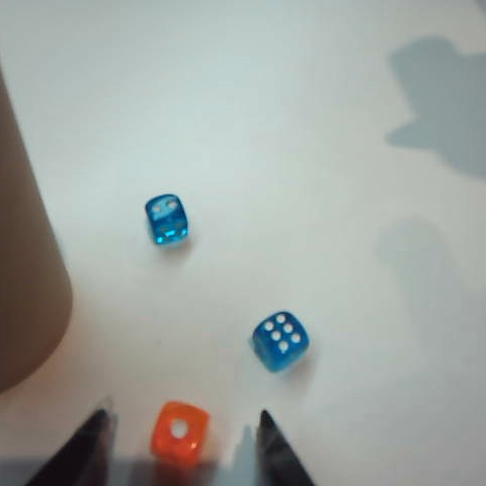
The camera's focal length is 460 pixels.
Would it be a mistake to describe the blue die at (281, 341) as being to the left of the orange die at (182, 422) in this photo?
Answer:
yes
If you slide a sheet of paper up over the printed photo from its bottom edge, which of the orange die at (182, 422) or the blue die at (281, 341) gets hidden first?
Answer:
the orange die
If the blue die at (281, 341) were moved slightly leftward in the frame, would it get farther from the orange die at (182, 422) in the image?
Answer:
no
